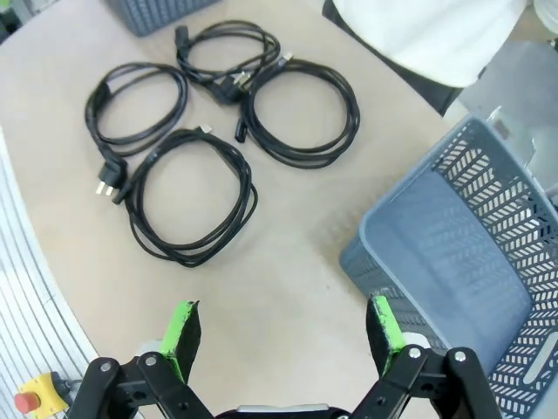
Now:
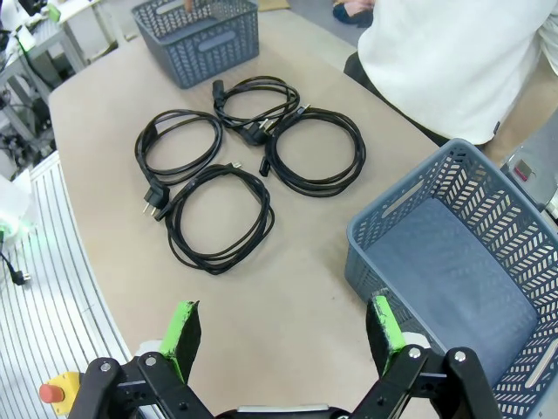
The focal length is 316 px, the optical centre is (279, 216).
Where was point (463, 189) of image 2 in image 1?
[469, 167]
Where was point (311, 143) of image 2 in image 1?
[295, 102]
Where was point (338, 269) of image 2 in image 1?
[333, 255]
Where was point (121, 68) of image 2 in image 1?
[69, 17]
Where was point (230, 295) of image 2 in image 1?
[210, 290]
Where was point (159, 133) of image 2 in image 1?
[112, 92]
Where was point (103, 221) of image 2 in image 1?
[53, 205]
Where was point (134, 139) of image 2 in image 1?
[84, 101]
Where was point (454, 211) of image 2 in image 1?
[455, 188]
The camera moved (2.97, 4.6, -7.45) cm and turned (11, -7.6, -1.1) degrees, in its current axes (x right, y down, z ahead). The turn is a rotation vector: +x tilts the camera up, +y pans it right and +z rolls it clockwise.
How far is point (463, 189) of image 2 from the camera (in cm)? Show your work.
Same point in image 1: (469, 167)
Lens distortion: too large to triangulate
Depth by eye ≈ 39.8 cm
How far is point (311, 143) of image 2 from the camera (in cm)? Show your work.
Same point in image 1: (295, 102)
Lens distortion: small
With the camera's turn undone = (295, 102) rotated by (-11, 7.6, 1.1) degrees = (337, 166)
Disparity in x = 337 − 311 = 26 px
Pixels from centre = 337 − 279 = 58 px
Depth = (focal length × move right − pixels from centre × move ahead) ÷ disparity = (316 × 2.97 − 58 × (-7.45)) ÷ 26 = (938.52 − (-432.1)) ÷ 26 = 1370.62 ÷ 26 = 52.7 cm
